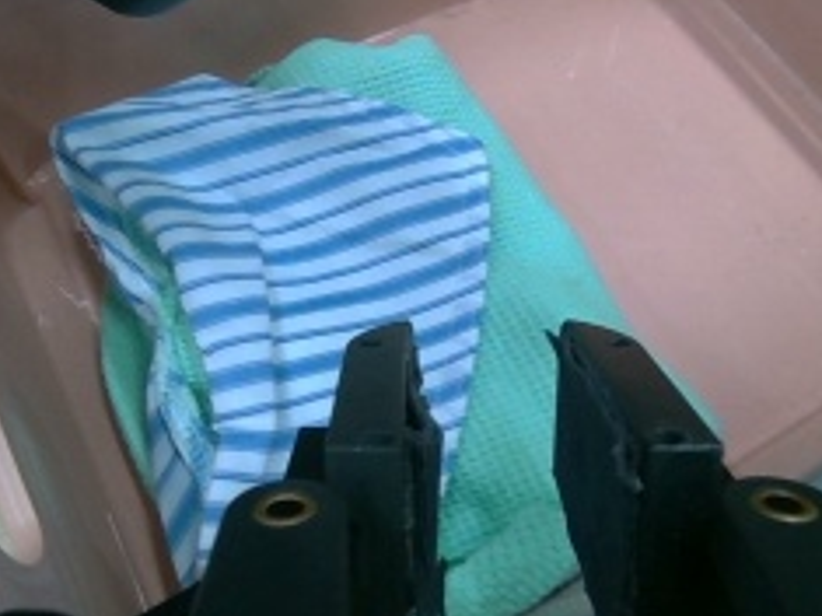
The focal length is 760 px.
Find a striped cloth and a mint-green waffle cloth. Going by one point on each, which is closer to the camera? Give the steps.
Striped cloth: pixel (281, 204), depth ≈ 18.9 cm
Mint-green waffle cloth: pixel (501, 537), depth ≈ 16.6 cm
Compare the depths: 16.6 < 18.9
Closer to the camera: mint-green waffle cloth
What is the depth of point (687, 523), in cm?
7.3
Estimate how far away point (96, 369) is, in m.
0.200
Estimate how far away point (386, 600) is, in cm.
7.7
